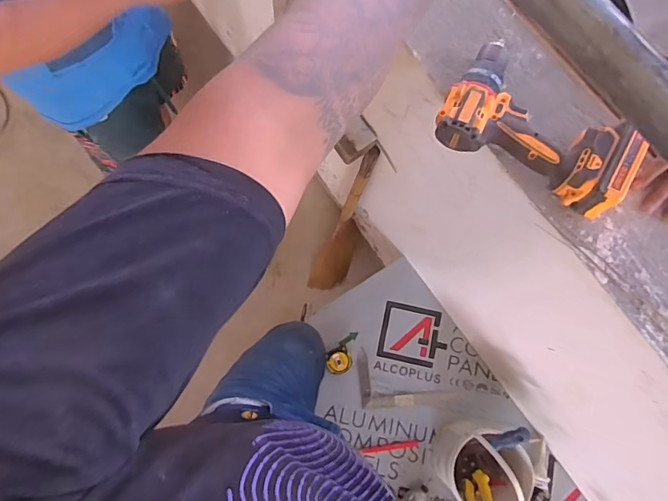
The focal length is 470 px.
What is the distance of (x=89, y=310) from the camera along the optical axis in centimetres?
19.4

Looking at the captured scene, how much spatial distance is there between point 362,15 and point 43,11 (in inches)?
21.43

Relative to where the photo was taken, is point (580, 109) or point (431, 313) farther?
point (431, 313)

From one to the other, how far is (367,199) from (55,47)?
2.781 feet

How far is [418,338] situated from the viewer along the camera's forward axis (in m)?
1.229

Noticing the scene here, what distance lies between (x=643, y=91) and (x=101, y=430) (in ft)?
1.439

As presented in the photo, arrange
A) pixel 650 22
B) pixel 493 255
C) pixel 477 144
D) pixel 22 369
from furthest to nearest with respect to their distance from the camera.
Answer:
pixel 650 22, pixel 493 255, pixel 477 144, pixel 22 369

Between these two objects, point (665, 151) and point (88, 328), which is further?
point (665, 151)

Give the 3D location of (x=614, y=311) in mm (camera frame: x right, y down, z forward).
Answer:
(359, 78, 603)

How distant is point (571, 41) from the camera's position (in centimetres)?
39.5

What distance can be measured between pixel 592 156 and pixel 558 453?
2.804 feet

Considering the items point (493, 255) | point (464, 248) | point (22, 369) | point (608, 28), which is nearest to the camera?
point (22, 369)

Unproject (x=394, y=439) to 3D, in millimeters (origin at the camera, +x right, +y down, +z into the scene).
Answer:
(154, 479, 1186)

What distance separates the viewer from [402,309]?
124.3 cm

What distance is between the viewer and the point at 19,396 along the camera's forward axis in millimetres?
174

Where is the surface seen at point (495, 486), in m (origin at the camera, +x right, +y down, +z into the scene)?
(0.364, 0.534, 1.061)

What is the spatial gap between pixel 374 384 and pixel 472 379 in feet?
0.834

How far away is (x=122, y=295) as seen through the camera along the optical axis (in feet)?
0.667

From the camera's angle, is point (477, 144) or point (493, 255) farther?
point (493, 255)

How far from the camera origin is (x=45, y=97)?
2.777 ft

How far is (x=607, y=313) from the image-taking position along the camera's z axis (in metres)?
0.621

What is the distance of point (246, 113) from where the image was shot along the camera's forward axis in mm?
255

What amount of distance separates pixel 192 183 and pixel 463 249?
76.5 cm
